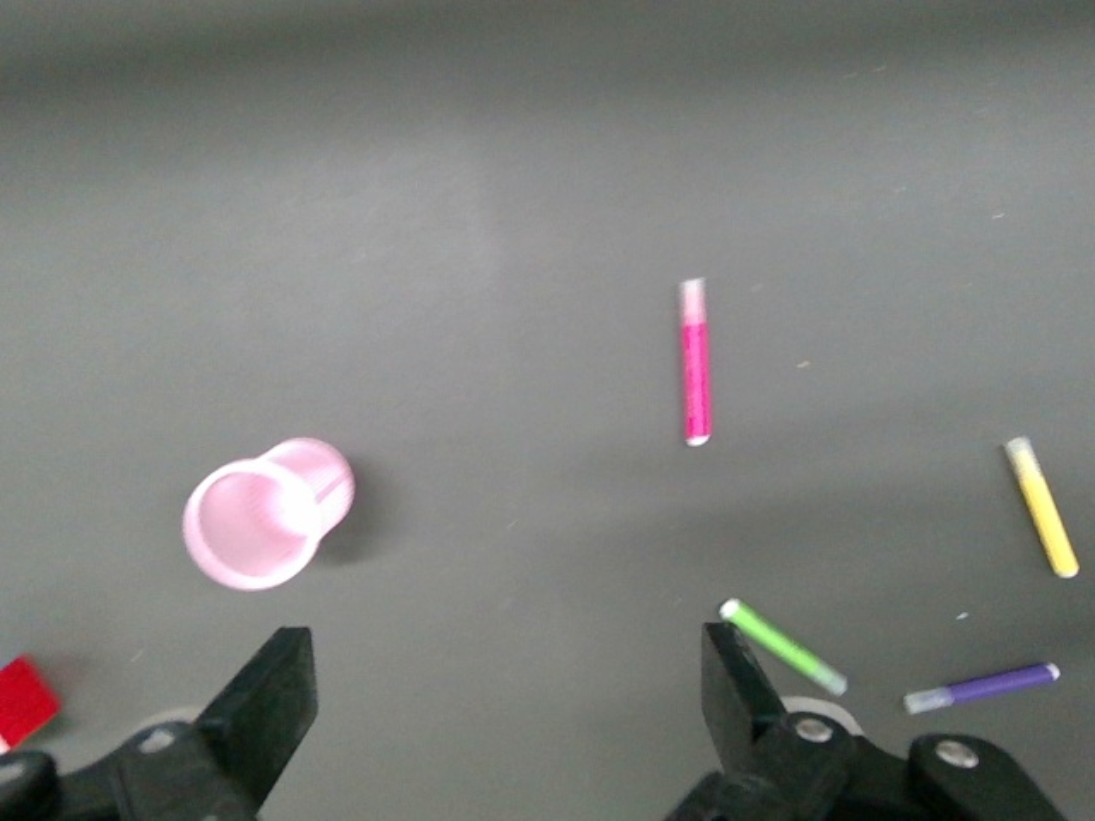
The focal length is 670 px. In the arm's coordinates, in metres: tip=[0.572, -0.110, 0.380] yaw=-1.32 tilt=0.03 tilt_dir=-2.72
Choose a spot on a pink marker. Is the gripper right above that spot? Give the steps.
Pink marker: at (693, 303)
Going straight down, the gripper lands at: (538, 436)
Gap right in the image ~ 0.127 m
Gap up in the image ~ 0.106 m
Image right, in the arm's axes = (cos(yaw), sin(yaw)) = (cos(-1.32), sin(-1.32)) = (0.248, -0.969)
Image up, in the arm's axes = (-sin(yaw), cos(yaw)) = (0.969, 0.248)
Move = gap right * image right + gap up * image up = 0.127 * (0.248, -0.969) + 0.106 * (0.969, 0.248) = (0.134, -0.097) m
Goal = tip + move = (0.572, -0.110) + (0.134, -0.097) = (0.706, -0.207) m
Length of the move = sqrt(0.134**2 + (-0.097)**2) = 0.165 m
Lined up (within 0.02 m)? 0.165 >= 0.02, so no
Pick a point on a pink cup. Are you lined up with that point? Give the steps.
Pink cup: at (257, 520)
Going straight down, the gripper lands at: (538, 436)
Gap right in the image ~ -0.229 m
Gap up in the image ~ -0.061 m
Image right, in the arm's axes = (cos(yaw), sin(yaw)) = (cos(-1.32), sin(-1.32)) = (0.248, -0.969)
Image up, in the arm's axes = (-sin(yaw), cos(yaw)) = (0.969, 0.248)
Move = gap right * image right + gap up * image up = -0.229 * (0.248, -0.969) + (-0.061) * (0.969, 0.248) = (-0.116, 0.207) m
Goal = tip + move = (0.572, -0.110) + (-0.116, 0.207) = (0.456, 0.097) m
Length of the move = sqrt((-0.116)**2 + 0.207**2) = 0.237 m
Lined up (within 0.02 m)? 0.237 >= 0.02, so no
